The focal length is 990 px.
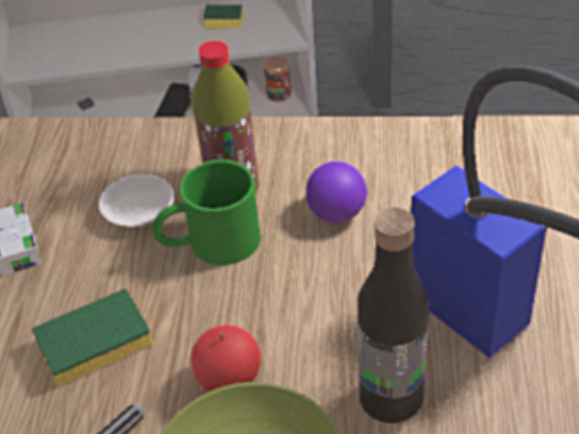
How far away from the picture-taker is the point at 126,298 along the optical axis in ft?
3.231

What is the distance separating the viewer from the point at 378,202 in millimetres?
1090

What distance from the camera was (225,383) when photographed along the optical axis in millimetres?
890

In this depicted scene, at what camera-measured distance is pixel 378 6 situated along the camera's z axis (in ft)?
7.472

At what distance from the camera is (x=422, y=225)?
2.965 feet

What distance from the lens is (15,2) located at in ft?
7.853

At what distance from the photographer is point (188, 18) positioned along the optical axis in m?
2.406

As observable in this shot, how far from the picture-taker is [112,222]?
1.070m

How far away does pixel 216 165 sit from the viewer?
1036 mm
